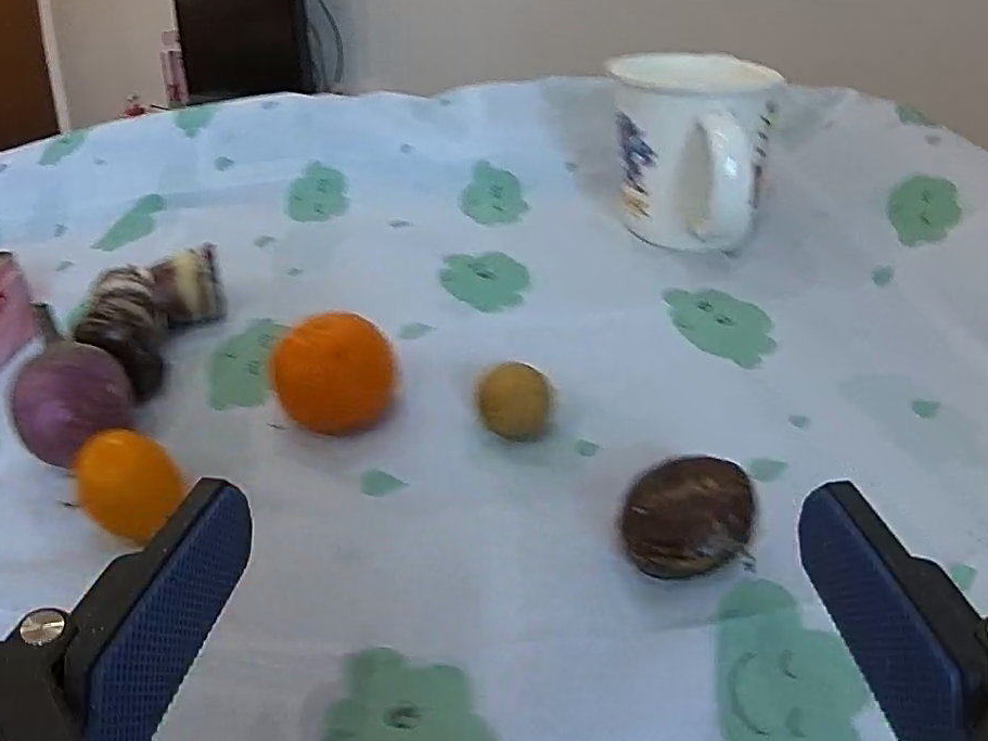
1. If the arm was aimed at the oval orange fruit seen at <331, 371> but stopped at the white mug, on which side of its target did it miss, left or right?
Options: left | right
right
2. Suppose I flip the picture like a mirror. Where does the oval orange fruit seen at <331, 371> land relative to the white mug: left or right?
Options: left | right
right
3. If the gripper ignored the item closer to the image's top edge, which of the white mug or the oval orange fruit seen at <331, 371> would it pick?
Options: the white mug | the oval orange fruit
the oval orange fruit
